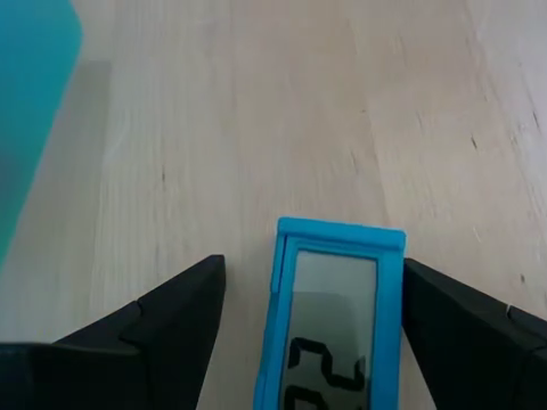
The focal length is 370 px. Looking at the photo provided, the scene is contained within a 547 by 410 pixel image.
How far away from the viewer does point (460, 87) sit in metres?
0.125

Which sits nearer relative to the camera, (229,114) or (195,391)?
(195,391)

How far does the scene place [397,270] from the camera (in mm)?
93

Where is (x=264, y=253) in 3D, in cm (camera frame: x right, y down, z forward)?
(-0.3, 1.4, 10.8)

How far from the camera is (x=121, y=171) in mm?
117

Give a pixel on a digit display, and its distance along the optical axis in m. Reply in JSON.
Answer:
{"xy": [334, 325], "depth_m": 0.089}

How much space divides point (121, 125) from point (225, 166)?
38 millimetres

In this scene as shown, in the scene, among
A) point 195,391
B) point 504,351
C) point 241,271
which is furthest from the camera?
point 241,271

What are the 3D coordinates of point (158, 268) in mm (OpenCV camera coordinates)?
(-33, 18, 107)

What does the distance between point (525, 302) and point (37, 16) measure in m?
0.171

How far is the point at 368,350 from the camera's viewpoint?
0.286 feet

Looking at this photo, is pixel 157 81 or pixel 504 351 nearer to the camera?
pixel 504 351

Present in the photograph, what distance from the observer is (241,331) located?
0.101 metres

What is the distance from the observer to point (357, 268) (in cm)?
9.3

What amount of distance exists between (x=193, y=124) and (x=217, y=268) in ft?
0.168

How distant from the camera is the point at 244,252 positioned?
10.8cm

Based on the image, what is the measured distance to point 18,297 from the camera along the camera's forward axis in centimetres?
10.5
